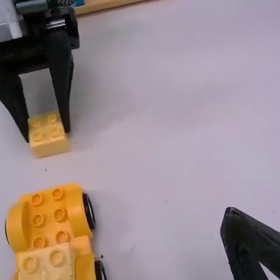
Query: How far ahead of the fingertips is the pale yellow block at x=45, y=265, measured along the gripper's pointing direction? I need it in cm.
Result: 2.4 cm
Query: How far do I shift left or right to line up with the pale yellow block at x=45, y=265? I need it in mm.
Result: 36 mm left
